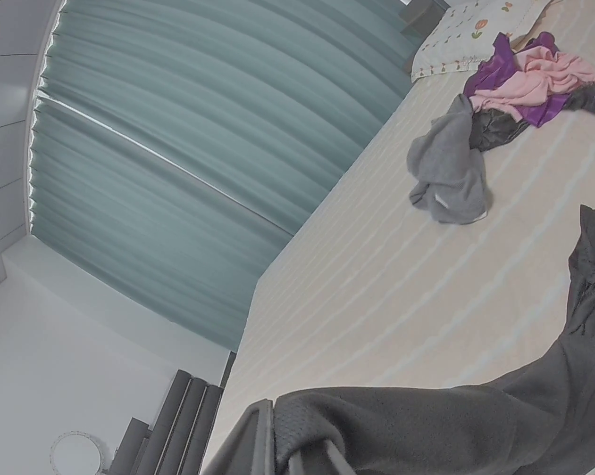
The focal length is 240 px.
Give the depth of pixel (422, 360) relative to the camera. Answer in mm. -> 319
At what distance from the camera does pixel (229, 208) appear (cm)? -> 178.1
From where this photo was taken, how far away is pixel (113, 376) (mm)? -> 1781
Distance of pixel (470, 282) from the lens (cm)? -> 33.0
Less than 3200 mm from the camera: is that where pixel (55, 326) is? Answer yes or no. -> yes
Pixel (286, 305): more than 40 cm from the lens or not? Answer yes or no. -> yes
